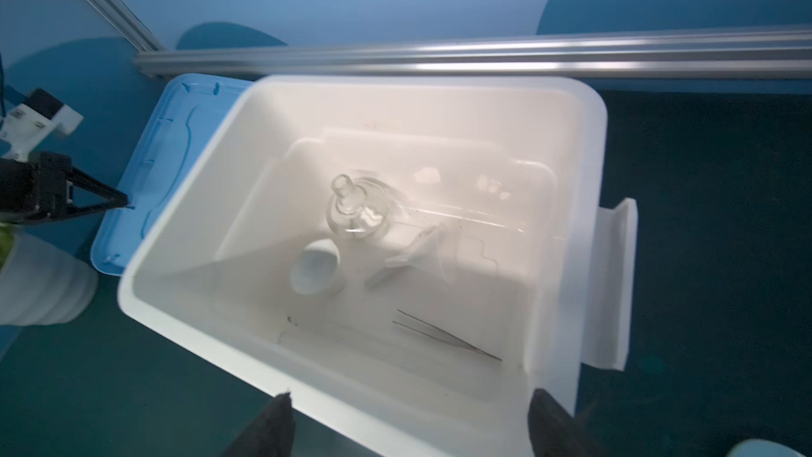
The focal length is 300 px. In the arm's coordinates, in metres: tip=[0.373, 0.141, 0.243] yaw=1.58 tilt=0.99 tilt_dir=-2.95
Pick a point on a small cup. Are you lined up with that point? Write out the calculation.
Small cup: pixel (314, 268)
Going straight down, the gripper lands at: (463, 408)
Gap right in the picture ≈ -0.146 m
Gap up in the picture ≈ 0.129 m
Picture right, in the arm's axes = (cos(yaw), sin(yaw)) = (cos(1.58), sin(1.58)) = (-0.009, 1.000)
Picture up, in the arm's axes = (-sin(yaw), cos(yaw)) = (-1.000, -0.009)
Move = gap right * picture right + gap up * picture up = -0.146 * (-0.009, 1.000) + 0.129 * (-1.000, -0.009) = (-0.128, -0.147) m
Goal = tip + move = (0.373, 0.141) + (-0.128, -0.147) = (0.245, -0.006) m
Length of the move = sqrt((-0.128)^2 + (-0.147)^2) = 0.195 m
Lined up (within 0.02 m)? 0.195 >= 0.02, so no
